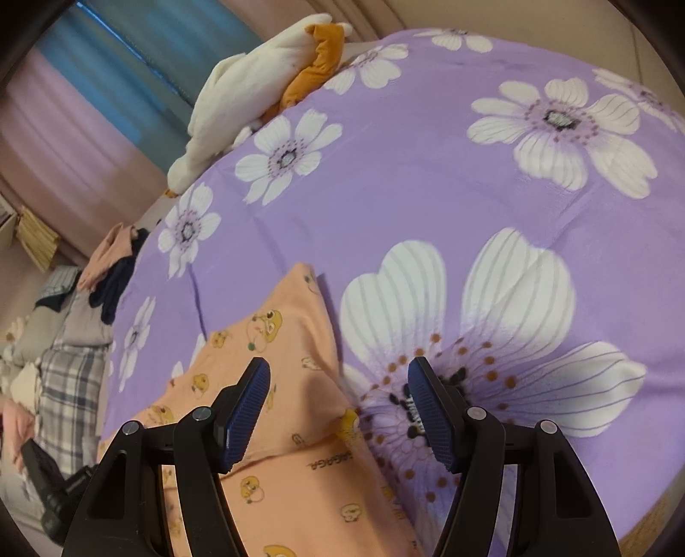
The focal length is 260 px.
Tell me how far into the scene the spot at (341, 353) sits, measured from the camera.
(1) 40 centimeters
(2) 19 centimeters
(2) 19 centimeters
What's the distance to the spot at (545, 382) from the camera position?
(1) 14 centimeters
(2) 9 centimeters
(2) 9 centimeters
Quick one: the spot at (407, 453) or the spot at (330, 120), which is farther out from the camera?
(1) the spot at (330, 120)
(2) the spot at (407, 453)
(1) the spot at (330, 120)
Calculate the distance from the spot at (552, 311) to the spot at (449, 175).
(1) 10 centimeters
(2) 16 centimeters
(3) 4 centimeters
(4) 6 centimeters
(2) 16 centimeters
